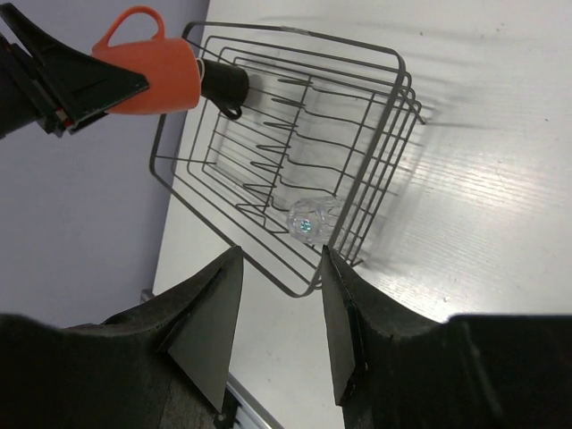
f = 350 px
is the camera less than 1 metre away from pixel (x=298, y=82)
yes
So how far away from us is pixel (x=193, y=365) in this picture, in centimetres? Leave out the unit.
8.0
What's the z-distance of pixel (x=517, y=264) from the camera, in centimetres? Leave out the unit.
32.0
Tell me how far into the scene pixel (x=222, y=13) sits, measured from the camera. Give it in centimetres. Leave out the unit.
67.3
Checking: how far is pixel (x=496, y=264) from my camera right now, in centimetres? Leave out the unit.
33.2
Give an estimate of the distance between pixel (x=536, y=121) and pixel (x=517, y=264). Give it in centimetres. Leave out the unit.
13.2
